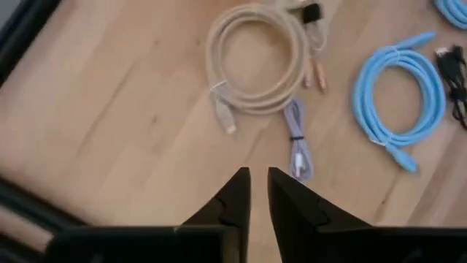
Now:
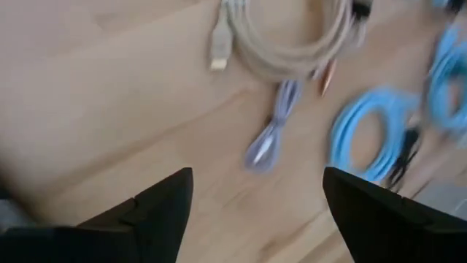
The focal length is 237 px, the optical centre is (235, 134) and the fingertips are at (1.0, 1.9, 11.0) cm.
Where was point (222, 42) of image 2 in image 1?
[224, 115]
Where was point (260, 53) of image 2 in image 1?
[254, 102]
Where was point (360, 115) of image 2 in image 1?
[369, 84]
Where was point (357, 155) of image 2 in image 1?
[396, 118]
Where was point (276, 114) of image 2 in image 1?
[293, 134]
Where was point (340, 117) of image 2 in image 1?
[353, 97]
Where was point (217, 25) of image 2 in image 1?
[216, 106]
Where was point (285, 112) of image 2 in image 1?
[299, 129]
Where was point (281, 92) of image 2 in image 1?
[287, 117]
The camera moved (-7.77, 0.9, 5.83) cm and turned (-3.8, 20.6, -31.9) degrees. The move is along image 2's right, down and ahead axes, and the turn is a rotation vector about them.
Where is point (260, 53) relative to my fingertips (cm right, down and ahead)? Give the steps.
Same point in image 1: (254, 102)
Lens distortion: small
Without the rotation = (254, 102) rotated by (3.8, -20.6, 31.9) degrees = (191, 77)
Disparity in x = 191 - 260 = -69 px
Pixels from centre = 191 - 235 = -44 px
Depth = (focal length * move right - pixels from centre * move ahead) / disparity = (237 * (-7.77) - (-44) * 5.83) / (-69) = (-1841.49 - (-256.52)) / (-69) = -1584.97 / (-69) = 23.0 cm
Right of the camera = (x - centre x) * depth / focal length = (260 - 235) * 23.0 / 237 = 2.4 cm
Down from the camera = (y - centre y) * depth / focal length = (53 - 134) * 23.0 / 237 = -7.9 cm
Offset = (right, down, depth) - fingertips = (2.4, -7.9, 23.0) - (1.0, 1.9, 11.0) = (1.4, -9.8, 12.0) cm
Between the fingers? no
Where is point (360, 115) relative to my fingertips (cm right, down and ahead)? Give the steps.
Same point in image 1: (369, 84)
Lens distortion: small
Without the rotation = (369, 84) rotated by (3.8, -20.6, 31.9) degrees = (285, 123)
Disparity in x = 285 - 360 = -75 px
Pixels from centre = 285 - 235 = 50 px
Depth = (focal length * move right - pixels from centre * move ahead) / disparity = (237 * (-7.77) - 50 * 5.83) / (-75) = (-1841.49 - 291.5) / (-75) = -2132.99 / (-75) = 28.4 cm
Right of the camera = (x - centre x) * depth / focal length = (360 - 235) * 28.4 / 237 = 15.0 cm
Down from the camera = (y - centre y) * depth / focal length = (115 - 134) * 28.4 / 237 = -2.3 cm
Offset = (right, down, depth) - fingertips = (15.0, -2.3, 28.4) - (1.0, 1.9, 11.0) = (14.0, -4.2, 17.4) cm
Between the fingers? no
